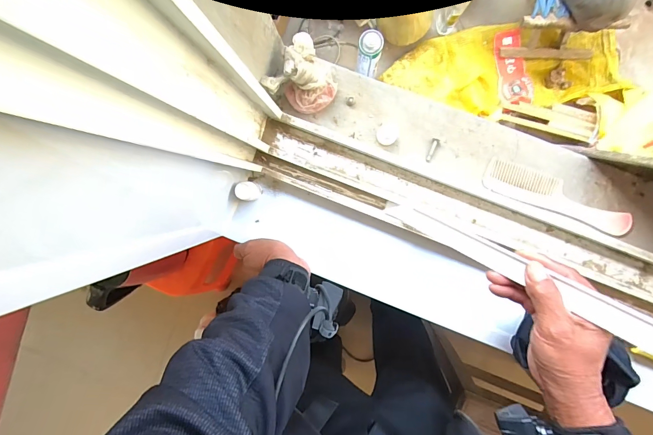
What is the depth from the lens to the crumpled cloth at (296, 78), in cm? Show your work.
Edge pixels: (310, 36), (268, 93)
True size parallel to the image plane ≈ 9.5 cm
Size in the image = √((310 - 268)² + (93 - 36)²) = 71 px
Focal length ≈ 350 px
Depth = focal length × true size / size in the image = 350 × 9.5 / 71 = 46.8 cm
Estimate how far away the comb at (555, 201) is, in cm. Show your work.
Edge pixels: (485, 169), (633, 225)
True size parallel to the image plane ≈ 21.8 cm
Size in the image = √((633 - 485)² + (225 - 169)²) = 158 px
Depth = focal length × true size / size in the image = 350 × 21.8 / 158 = 48.3 cm
